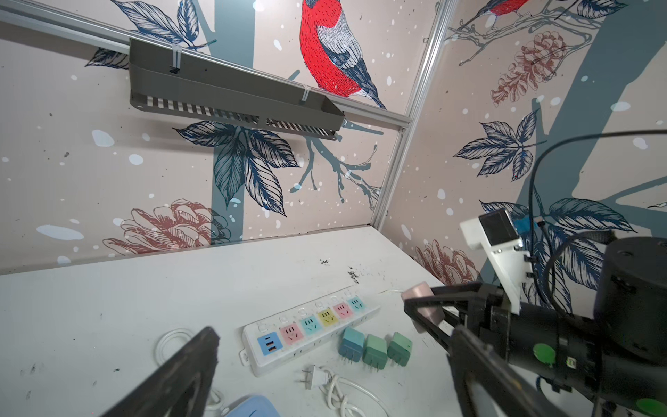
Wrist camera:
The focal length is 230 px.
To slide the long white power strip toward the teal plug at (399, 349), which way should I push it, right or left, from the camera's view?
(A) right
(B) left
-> A
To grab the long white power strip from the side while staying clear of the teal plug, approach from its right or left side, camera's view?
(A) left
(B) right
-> A
